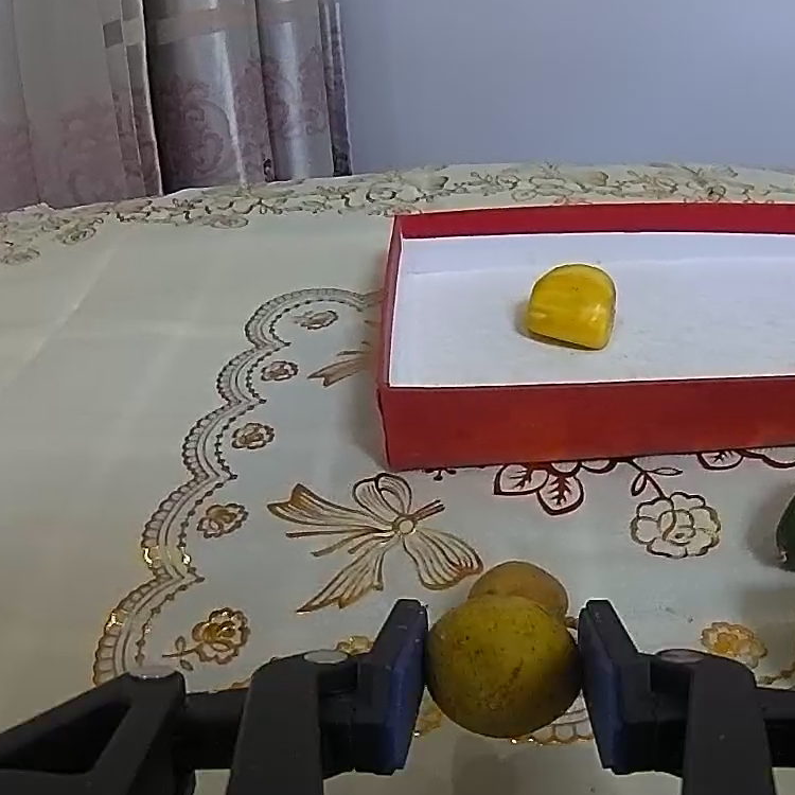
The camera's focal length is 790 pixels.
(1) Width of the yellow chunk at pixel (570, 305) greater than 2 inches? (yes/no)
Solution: No.
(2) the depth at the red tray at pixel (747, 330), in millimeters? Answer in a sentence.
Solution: The camera is separated from the red tray at pixel (747, 330) by 371 millimeters.
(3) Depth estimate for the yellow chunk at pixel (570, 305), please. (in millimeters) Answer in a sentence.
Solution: In this image, the depth of the yellow chunk at pixel (570, 305) is roughly 345 millimeters.
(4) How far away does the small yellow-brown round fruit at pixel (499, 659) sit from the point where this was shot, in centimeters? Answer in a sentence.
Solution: From the viewpoint of this photo, the small yellow-brown round fruit at pixel (499, 659) is 13.1 centimeters away.
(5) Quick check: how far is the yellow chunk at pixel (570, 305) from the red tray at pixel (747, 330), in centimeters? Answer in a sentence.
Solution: The yellow chunk at pixel (570, 305) and the red tray at pixel (747, 330) sit about 9.3 centimeters from each other.
